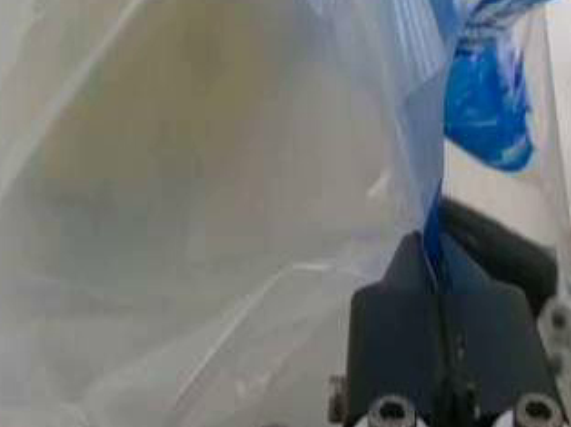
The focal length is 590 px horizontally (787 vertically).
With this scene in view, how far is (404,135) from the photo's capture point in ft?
0.427

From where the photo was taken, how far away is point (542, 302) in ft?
0.637

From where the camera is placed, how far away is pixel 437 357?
98 mm

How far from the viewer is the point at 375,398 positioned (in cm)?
9.1

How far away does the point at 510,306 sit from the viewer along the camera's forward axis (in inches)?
4.20

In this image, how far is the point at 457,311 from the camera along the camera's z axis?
107mm

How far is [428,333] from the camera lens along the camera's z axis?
0.337ft

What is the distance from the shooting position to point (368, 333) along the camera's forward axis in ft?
0.345

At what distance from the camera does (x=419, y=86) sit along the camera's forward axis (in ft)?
0.421
